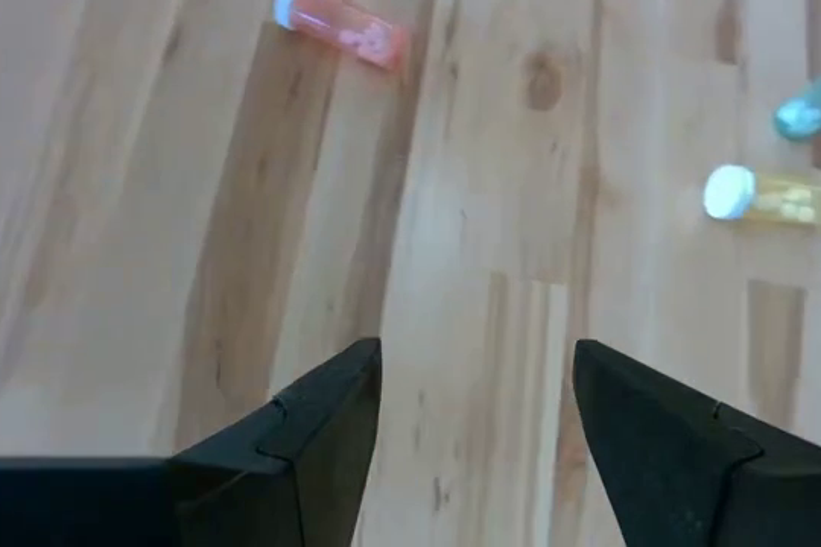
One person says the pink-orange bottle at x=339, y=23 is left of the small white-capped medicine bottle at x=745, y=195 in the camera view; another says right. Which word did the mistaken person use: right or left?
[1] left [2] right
[2]

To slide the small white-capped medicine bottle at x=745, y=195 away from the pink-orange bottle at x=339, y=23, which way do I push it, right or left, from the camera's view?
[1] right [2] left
[1]

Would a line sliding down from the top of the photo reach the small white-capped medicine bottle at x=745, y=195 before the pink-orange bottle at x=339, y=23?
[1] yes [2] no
[2]

